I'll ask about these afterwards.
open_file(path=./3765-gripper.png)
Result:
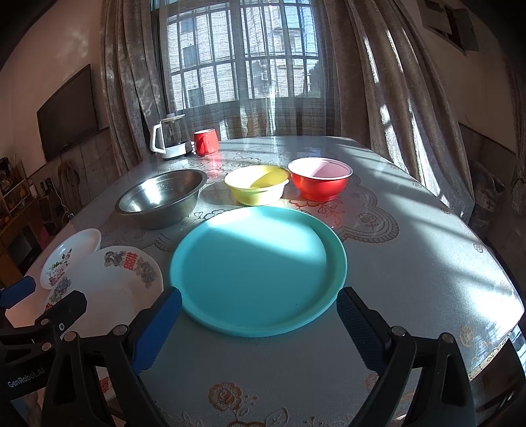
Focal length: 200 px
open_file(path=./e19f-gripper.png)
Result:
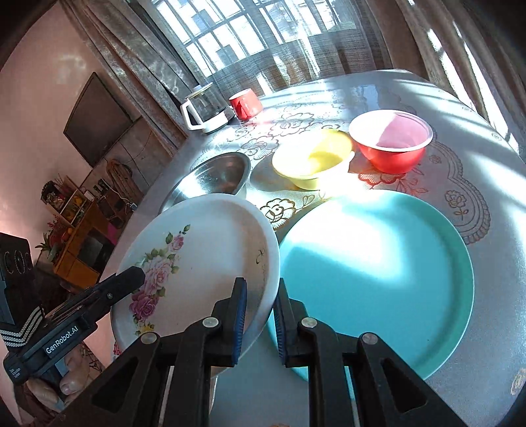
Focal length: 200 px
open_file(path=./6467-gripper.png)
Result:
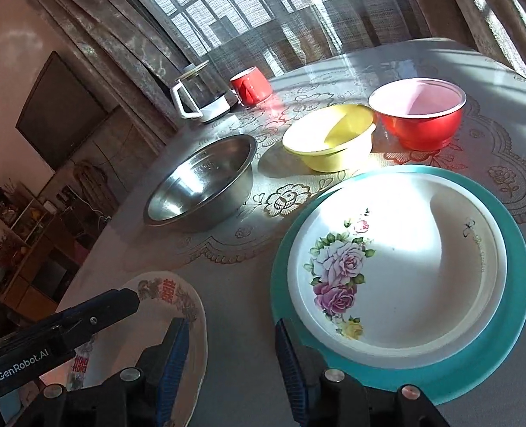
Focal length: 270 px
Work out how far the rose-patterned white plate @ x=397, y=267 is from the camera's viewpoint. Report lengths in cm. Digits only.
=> 17
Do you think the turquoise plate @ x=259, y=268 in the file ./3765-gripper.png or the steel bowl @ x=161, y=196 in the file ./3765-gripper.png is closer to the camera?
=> turquoise plate
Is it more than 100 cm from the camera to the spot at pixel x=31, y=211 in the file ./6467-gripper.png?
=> Yes
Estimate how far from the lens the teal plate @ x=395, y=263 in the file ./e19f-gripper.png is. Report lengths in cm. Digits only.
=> 15
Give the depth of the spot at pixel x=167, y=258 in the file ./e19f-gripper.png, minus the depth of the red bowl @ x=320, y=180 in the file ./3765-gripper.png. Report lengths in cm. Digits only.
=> -13
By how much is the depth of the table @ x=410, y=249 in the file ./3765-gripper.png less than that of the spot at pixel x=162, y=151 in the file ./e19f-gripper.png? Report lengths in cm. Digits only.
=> 117
